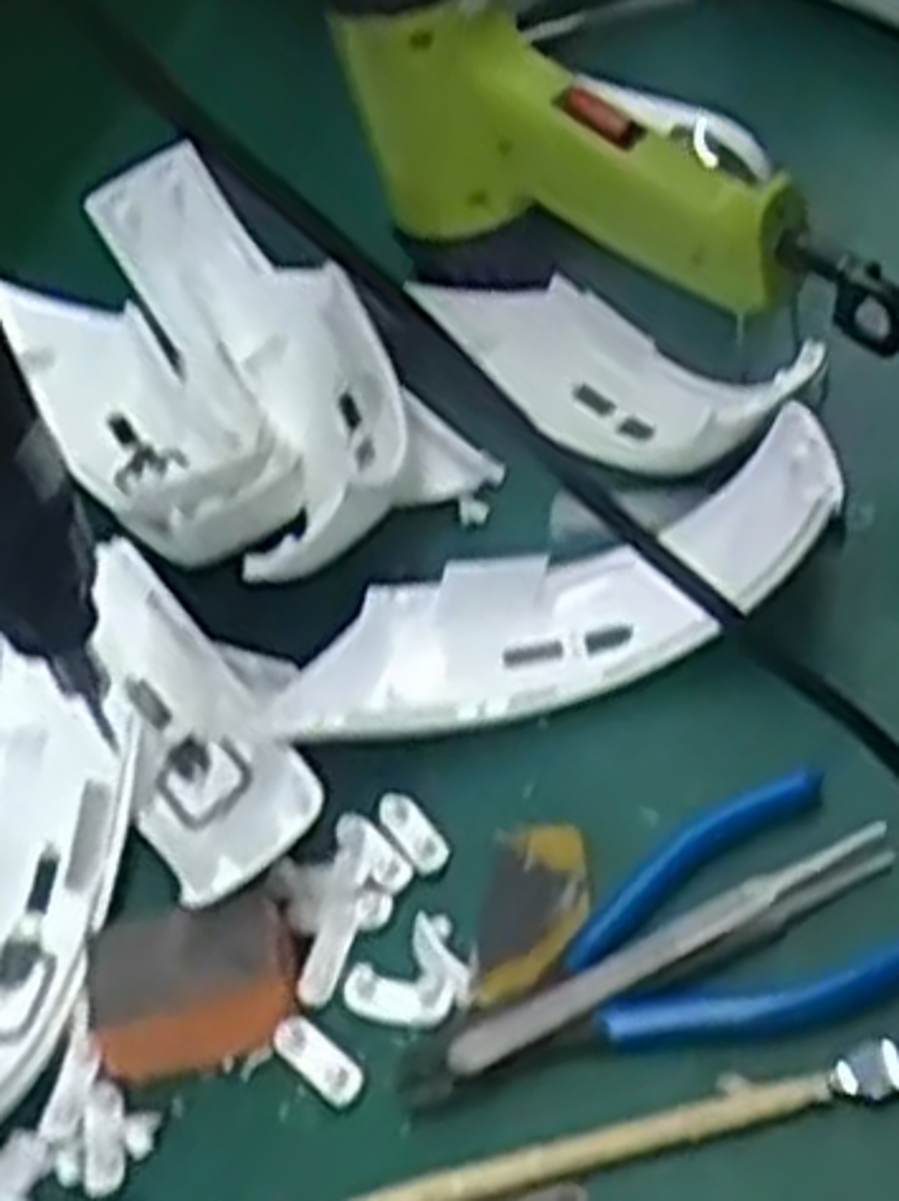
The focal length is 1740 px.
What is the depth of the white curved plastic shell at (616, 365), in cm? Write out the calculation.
Edge pixels: (410, 286), (807, 386)
Actual size ≈ 12.0 cm
Size in the image = sqrt((807 - 410)^2 + (386 - 286)^2) = 409 px
Distance from the camera = focal length * actual size / size in the image = 1740 * 12.0 / 409 = 51.1 cm
